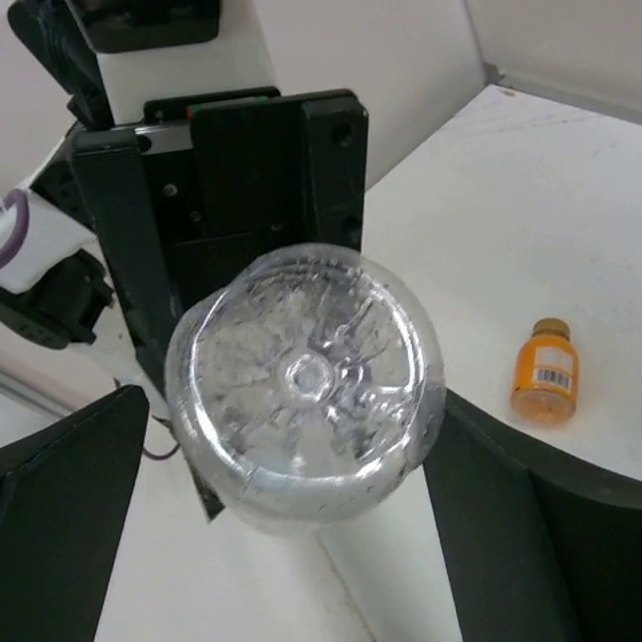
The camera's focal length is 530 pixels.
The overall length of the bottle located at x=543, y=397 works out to 11.7 cm.
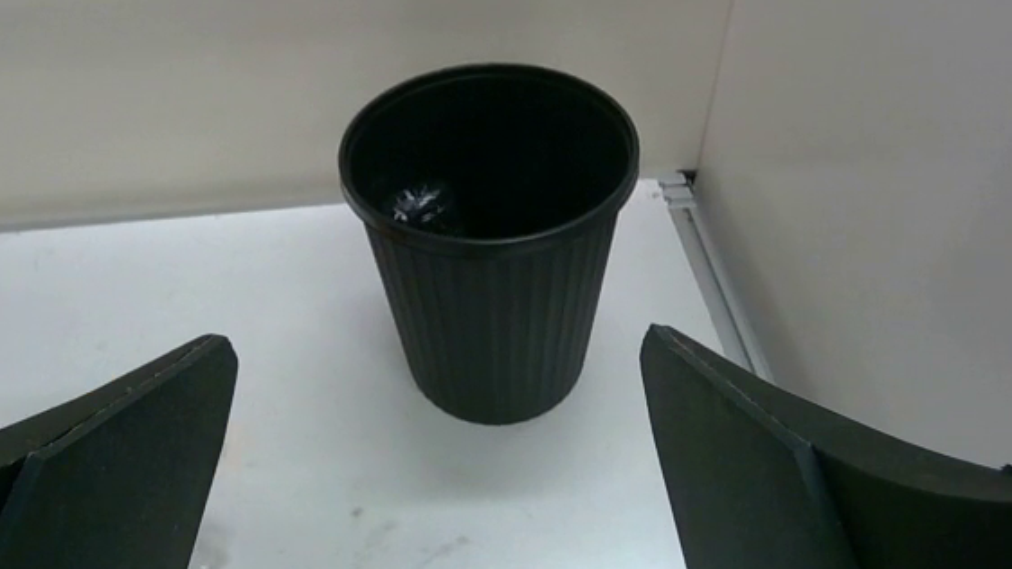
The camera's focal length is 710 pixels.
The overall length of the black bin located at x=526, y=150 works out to 31.7 cm.
